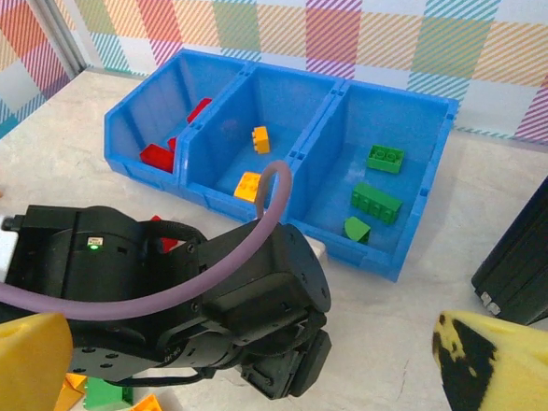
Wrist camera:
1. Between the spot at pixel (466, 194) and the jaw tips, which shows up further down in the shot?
The jaw tips.
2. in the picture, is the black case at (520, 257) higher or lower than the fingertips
Higher.
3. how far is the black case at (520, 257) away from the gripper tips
13.3 in.
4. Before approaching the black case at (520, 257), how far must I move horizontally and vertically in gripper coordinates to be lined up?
Right 9.6 in, down 4.8 in.
